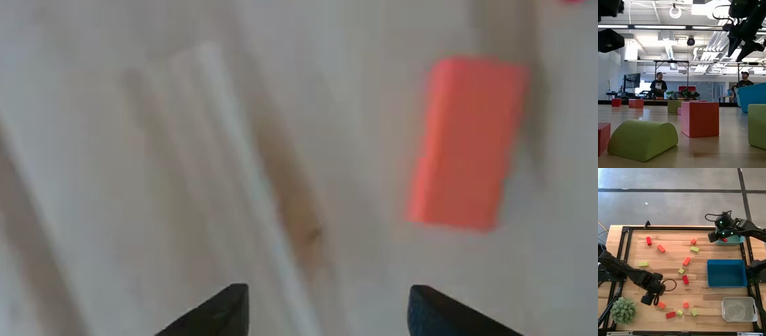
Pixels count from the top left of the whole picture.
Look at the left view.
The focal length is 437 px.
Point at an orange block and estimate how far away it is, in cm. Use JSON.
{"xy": [469, 144], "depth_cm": 15.9}
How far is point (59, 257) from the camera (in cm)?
17.2
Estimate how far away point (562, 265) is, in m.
0.18
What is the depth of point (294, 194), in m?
0.17
